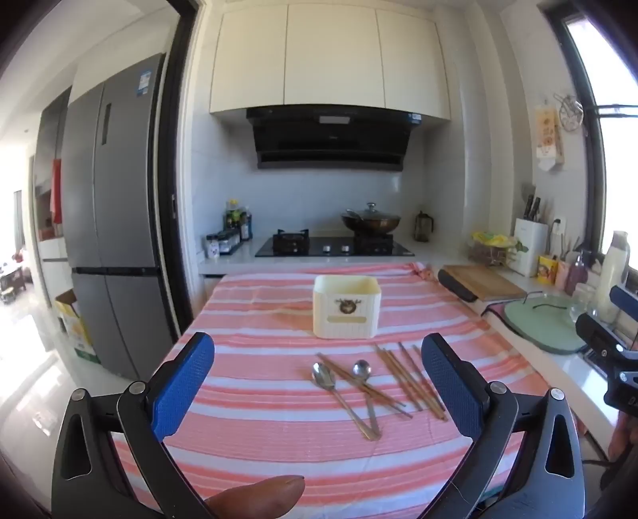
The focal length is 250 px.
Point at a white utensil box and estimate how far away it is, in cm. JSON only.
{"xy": [346, 303], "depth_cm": 55.7}
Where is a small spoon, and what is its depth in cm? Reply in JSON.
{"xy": [322, 375], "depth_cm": 44.1}
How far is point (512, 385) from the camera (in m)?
0.348
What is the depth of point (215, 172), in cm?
116.9
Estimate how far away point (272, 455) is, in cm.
27.8
